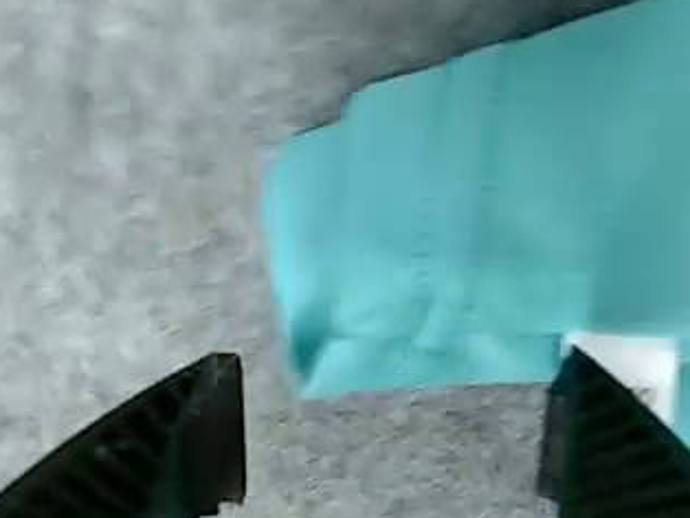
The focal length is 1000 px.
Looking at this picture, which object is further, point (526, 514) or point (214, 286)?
point (526, 514)

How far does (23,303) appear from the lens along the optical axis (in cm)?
15.9

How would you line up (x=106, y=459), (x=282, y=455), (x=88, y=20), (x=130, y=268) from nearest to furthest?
(x=106, y=459) < (x=88, y=20) < (x=130, y=268) < (x=282, y=455)

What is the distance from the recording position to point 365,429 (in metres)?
0.189

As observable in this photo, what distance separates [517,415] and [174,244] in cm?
7.6

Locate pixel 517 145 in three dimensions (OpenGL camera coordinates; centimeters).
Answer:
(2.3, 1.5, -13.4)

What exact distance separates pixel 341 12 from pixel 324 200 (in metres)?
0.027

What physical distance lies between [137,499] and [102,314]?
6.4 centimetres

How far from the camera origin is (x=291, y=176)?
14.4cm

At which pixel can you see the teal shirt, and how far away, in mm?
[658,192], 134 mm

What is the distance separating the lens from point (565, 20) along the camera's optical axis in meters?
0.136

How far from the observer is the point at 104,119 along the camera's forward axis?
138 mm

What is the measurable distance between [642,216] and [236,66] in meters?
0.058

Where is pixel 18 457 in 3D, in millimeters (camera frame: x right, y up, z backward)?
(-61, -37, -184)

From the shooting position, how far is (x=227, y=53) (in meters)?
0.134

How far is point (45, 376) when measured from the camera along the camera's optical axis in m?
0.171

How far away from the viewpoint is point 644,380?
0.142 m

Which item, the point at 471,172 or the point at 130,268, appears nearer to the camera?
the point at 471,172
